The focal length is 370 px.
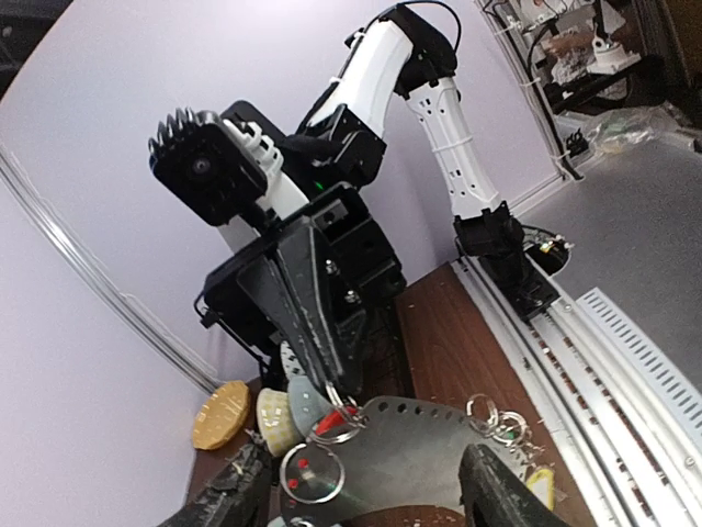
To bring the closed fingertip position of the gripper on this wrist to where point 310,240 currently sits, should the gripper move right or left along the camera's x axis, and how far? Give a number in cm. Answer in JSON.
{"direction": "left", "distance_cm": 2.4}

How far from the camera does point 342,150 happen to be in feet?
0.90

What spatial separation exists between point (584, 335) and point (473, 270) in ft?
0.90

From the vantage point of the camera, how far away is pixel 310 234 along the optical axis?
0.17 meters

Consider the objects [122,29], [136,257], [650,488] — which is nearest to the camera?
[650,488]

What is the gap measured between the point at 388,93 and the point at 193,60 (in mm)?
451

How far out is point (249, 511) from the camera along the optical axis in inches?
2.97

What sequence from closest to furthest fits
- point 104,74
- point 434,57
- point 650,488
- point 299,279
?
1. point 299,279
2. point 650,488
3. point 434,57
4. point 104,74

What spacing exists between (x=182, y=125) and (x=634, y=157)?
2.614 feet

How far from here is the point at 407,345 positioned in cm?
62.3

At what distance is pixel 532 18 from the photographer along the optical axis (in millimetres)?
542

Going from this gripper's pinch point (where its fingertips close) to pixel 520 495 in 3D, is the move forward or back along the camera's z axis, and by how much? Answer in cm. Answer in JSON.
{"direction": "back", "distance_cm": 3.0}

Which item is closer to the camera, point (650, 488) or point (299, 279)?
point (299, 279)

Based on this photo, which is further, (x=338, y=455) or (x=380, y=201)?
(x=380, y=201)

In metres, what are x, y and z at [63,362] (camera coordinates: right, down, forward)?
(-0.601, 0.177, 0.561)

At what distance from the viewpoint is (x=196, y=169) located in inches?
5.43

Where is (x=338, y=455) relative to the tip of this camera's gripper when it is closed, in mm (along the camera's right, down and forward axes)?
(-9, 12, 28)

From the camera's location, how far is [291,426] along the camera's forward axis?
1.657ft

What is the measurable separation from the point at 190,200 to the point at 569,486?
1.337 feet

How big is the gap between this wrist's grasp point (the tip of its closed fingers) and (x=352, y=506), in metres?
0.04

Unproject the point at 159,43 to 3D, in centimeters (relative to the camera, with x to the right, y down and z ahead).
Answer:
(-38.4, -43.8, 53.5)

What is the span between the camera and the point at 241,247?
0.644 ft

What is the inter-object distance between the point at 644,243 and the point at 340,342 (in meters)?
0.53

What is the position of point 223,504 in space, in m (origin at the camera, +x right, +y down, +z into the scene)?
(-0.028, 0.047, 0.062)

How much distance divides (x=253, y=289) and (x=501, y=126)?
0.66m

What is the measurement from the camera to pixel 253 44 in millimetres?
562

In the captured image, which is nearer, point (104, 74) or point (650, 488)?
point (650, 488)
